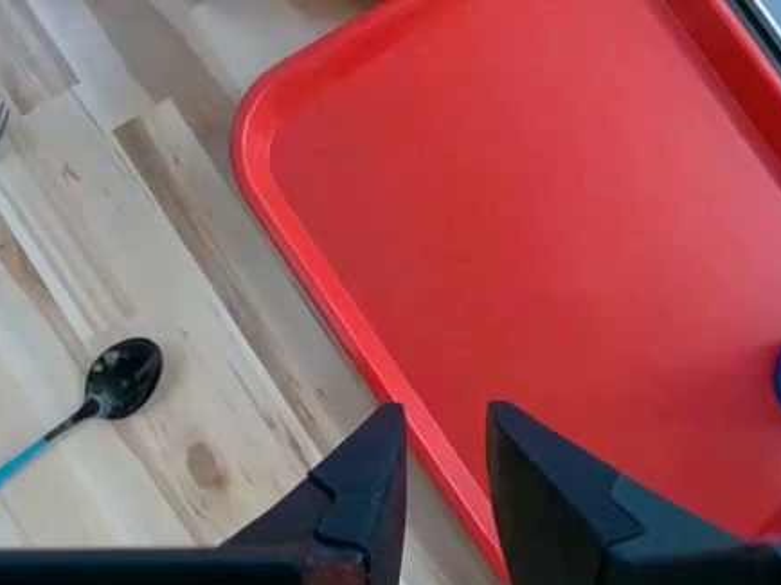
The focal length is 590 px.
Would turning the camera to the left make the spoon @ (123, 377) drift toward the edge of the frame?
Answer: no
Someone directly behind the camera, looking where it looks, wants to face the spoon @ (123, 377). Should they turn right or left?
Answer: left
